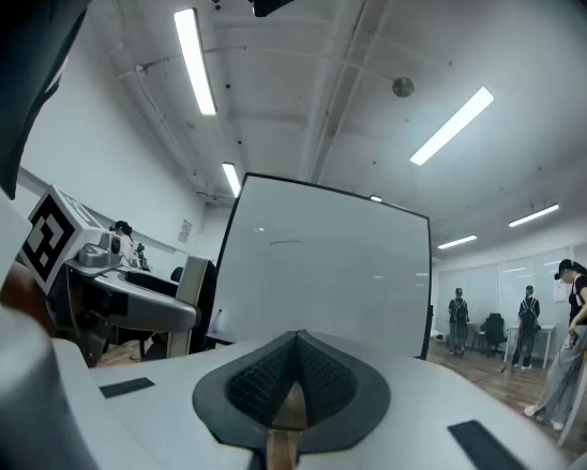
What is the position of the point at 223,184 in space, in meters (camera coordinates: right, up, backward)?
(-1.845, 1.337, -4.040)

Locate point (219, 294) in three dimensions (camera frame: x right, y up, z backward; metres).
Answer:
(-0.356, -0.279, -0.700)

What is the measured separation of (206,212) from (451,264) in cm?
826.2

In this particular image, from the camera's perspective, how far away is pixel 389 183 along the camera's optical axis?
3.215m

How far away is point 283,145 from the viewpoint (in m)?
2.761

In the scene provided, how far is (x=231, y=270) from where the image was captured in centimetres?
73.8

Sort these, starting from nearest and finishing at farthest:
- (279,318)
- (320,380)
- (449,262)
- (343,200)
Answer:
(320,380) < (279,318) < (343,200) < (449,262)

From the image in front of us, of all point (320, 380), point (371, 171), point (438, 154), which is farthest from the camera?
point (371, 171)

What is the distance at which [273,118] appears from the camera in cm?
225.6

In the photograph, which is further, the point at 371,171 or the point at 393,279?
the point at 371,171

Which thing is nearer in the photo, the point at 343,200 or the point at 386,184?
the point at 343,200

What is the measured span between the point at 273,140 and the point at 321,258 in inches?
105.80

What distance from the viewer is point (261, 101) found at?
198.6cm

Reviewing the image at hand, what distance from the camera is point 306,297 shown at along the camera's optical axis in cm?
72.5

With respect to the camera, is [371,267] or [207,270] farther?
[371,267]

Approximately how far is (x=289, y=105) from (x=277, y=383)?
275.1 centimetres

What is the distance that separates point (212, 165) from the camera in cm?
332.8

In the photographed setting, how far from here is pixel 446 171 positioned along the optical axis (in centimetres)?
236.1

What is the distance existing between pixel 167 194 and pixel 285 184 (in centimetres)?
353.1

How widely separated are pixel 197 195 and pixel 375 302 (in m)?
4.815

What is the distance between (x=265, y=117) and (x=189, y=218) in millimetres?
3260

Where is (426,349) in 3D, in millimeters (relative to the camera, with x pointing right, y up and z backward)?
(786, -669, -636)

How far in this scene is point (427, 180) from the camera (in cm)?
273.9
